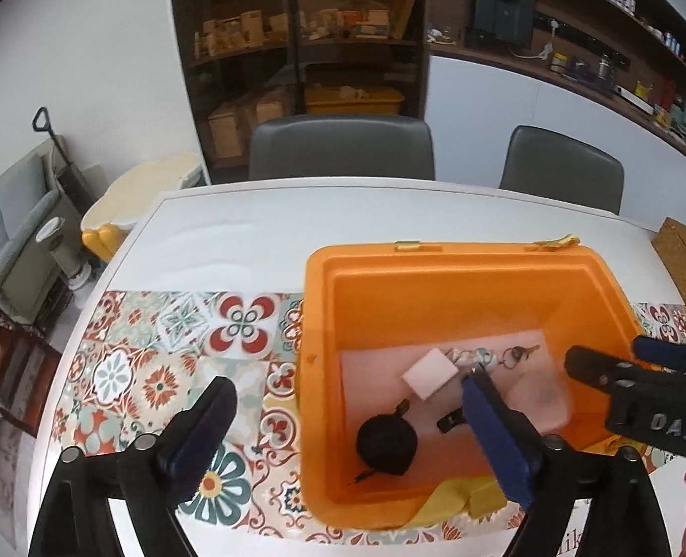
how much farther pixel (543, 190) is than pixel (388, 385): 27.9cm
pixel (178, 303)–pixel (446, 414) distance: 37.4cm
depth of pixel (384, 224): 48.8cm
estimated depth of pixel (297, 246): 45.9cm
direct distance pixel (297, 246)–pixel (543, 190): 56.8cm
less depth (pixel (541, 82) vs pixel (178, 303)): pixel (178, 303)
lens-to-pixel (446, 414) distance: 26.4cm
